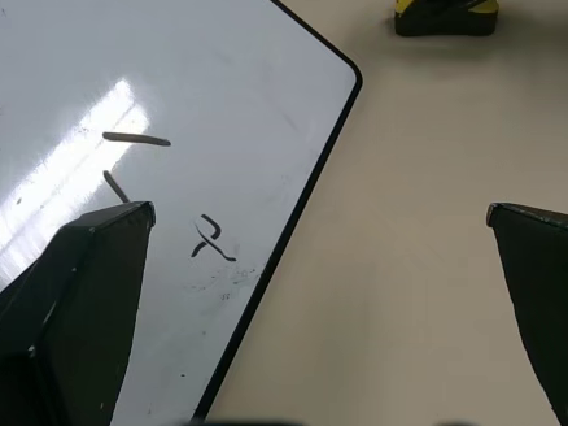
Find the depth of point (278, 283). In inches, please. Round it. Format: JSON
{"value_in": 9}
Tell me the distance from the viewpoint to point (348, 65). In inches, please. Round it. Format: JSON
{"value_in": 12}
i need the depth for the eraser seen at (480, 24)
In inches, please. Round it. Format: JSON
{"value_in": 12}
